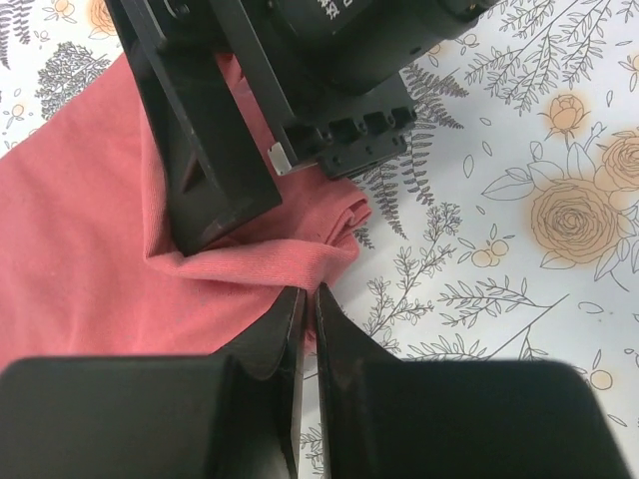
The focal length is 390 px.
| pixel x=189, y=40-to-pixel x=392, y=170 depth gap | 10.0cm |
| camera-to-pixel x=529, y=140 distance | 20.2cm |
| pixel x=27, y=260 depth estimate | 21.3cm |
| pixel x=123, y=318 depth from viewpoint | 19.3cm |
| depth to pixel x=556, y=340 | 18.8cm |
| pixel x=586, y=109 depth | 19.9cm |
